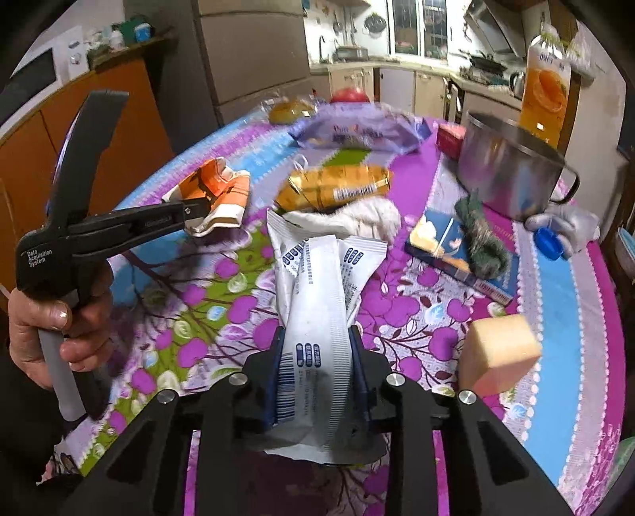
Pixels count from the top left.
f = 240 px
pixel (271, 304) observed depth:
17.5 centimeters
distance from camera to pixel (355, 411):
8.8 centimeters
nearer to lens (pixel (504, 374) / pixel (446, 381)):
pixel (504, 374)
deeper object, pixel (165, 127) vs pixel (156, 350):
pixel (165, 127)
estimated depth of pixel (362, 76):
160.6 centimeters
